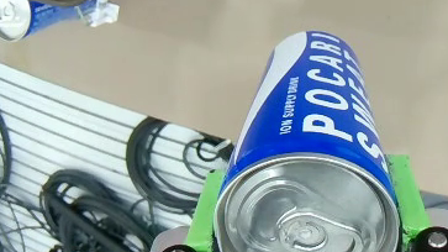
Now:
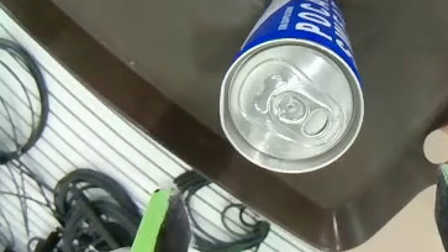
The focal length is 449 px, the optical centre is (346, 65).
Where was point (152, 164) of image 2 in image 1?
[105, 138]
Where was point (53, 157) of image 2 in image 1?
[28, 174]
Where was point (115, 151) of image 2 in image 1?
[70, 140]
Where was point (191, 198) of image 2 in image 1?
[152, 157]
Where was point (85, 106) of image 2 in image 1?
[30, 108]
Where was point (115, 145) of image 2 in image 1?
[68, 134]
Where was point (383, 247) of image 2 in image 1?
hidden
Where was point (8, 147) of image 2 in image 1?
out of view
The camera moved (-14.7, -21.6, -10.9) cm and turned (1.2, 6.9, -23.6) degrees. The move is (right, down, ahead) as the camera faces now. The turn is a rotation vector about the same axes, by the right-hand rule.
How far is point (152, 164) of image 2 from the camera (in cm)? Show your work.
Match in image 1: (105, 138)
Lens distortion: too large to triangulate
Depth ≈ 69.2 cm
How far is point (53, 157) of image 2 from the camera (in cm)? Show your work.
Match in image 1: (28, 174)
Lens distortion: too large to triangulate
Depth ≈ 68.0 cm
